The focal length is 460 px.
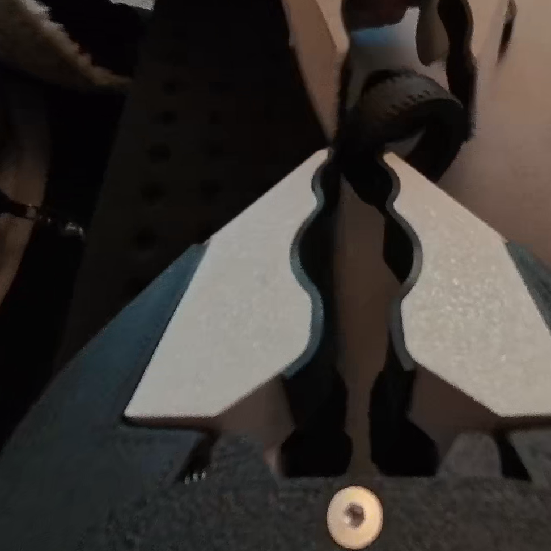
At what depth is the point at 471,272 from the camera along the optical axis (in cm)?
8.2

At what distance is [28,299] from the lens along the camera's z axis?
0.921 ft

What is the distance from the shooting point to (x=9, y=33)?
9.21 inches

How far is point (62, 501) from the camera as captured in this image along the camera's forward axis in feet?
0.22

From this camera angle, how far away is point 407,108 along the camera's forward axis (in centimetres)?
11.5

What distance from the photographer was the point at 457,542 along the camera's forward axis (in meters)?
0.05
